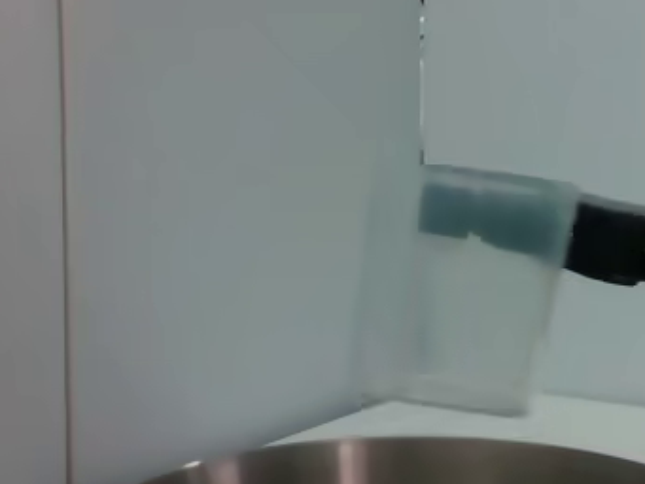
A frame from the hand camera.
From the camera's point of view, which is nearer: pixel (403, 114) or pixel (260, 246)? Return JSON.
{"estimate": "pixel (260, 246)"}
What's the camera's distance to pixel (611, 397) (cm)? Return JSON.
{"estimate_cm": 90.1}
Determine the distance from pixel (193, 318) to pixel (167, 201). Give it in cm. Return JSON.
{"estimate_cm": 8.0}
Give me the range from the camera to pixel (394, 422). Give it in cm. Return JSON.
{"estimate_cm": 85.3}
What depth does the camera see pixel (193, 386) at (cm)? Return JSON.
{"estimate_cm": 74.9}
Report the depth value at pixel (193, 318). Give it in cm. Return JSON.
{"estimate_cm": 74.5}
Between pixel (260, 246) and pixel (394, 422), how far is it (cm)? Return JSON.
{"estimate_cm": 17.2}
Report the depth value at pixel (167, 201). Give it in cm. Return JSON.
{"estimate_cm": 72.1}
